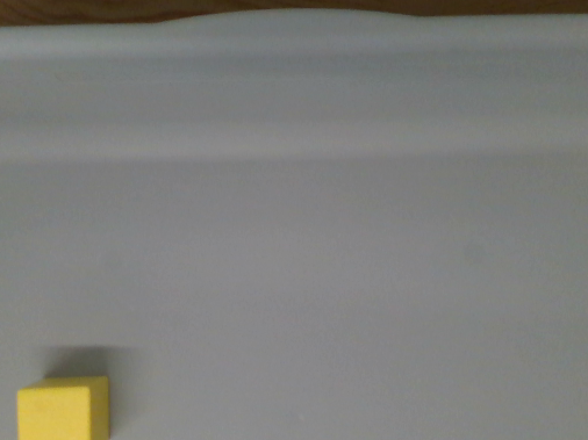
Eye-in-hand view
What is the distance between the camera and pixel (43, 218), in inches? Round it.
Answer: about 19in
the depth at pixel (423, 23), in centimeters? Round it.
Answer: about 38cm
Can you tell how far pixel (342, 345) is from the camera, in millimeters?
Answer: about 474mm
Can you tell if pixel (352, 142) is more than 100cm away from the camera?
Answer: no
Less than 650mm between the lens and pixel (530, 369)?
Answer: yes
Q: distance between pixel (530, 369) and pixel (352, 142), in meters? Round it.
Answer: about 0.19m
